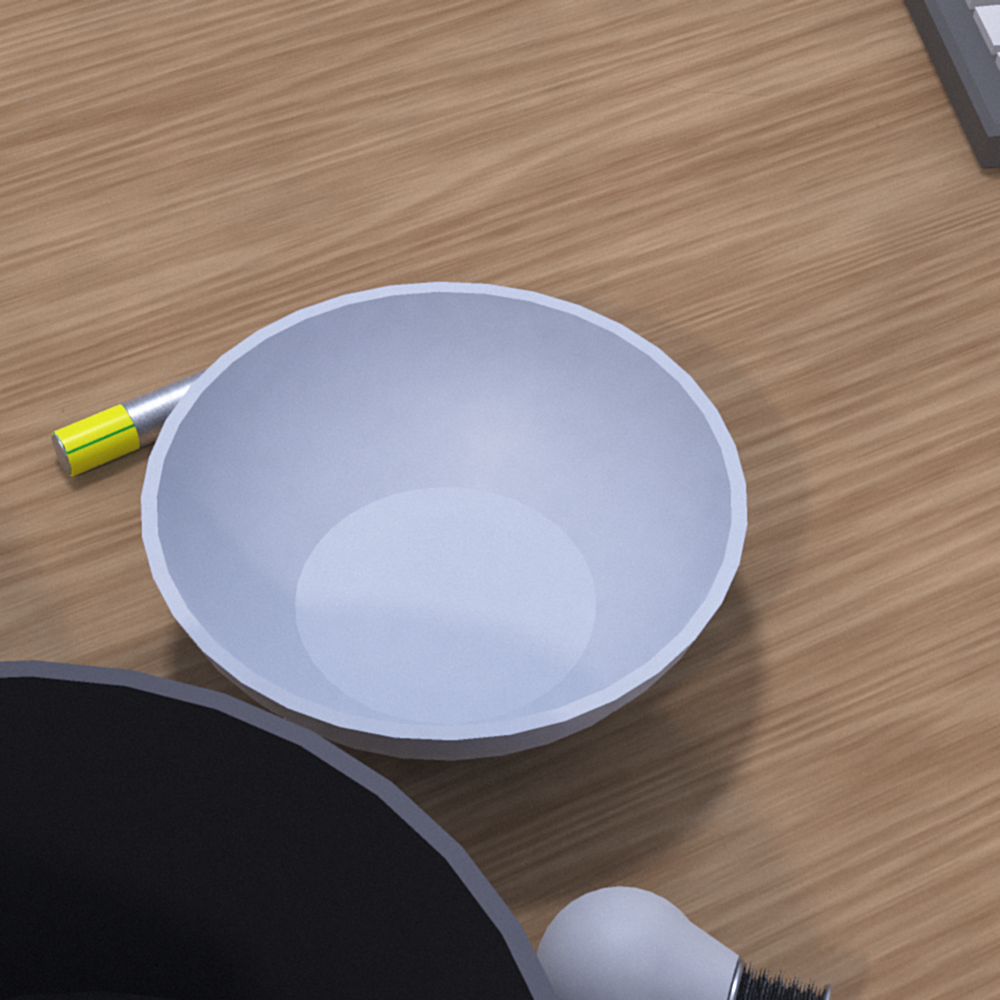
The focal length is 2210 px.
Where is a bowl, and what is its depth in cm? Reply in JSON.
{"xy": [444, 517], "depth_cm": 47.0}
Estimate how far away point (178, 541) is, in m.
0.432
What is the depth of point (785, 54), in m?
0.582
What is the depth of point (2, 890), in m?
0.370
